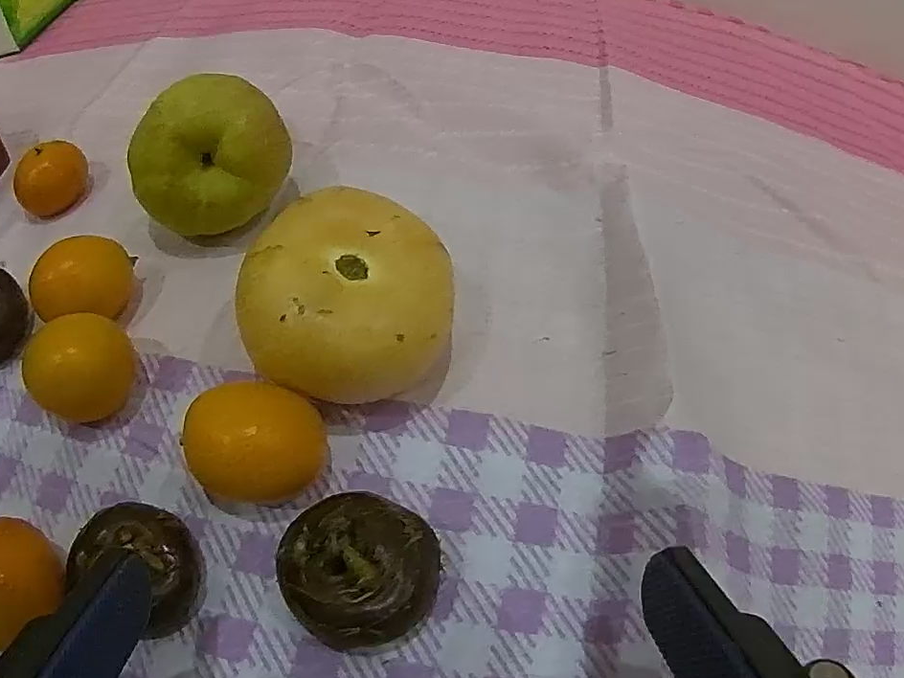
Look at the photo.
For grasp planning: is the width of the yellow fruit seen at 344,287 less than 4 cm? True or false?
Answer:
false
When the yellow fruit seen at 344,287 is moved to the green fruit seen at 211,153, is the motion up or down in the image?
Answer:
up
